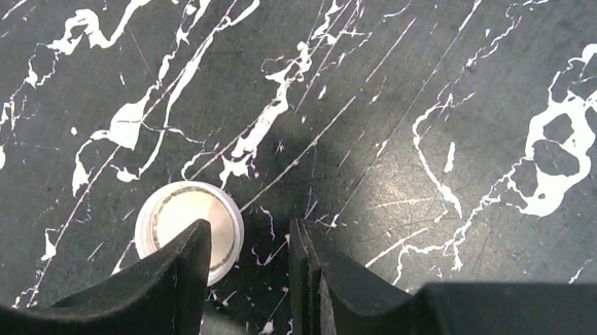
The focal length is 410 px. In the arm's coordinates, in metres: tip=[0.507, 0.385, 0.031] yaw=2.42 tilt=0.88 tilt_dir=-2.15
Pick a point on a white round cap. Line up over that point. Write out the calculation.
White round cap: pixel (180, 202)
Spot straight below the gripper: (253, 223)
Offset right in the image ≈ -0.029 m
Offset up in the image ≈ 0.008 m
Image right, in the arm's axes = (cos(yaw), sin(yaw)) = (cos(2.42), sin(2.42)) = (-0.751, 0.661)
Image up, in the arm's axes = (-sin(yaw), cos(yaw)) = (-0.661, -0.751)
Move = offset right * image right + offset up * image up = -0.029 * (-0.751, 0.661) + 0.008 * (-0.661, -0.751) = (0.016, -0.025) m
New position = tip + move = (0.507, 0.385) + (0.016, -0.025) = (0.523, 0.360) m
Length of the move = sqrt(0.016^2 + (-0.025)^2) = 0.030 m
Lined up to begin with (within 0.02 m)? 0.030 >= 0.02, so no
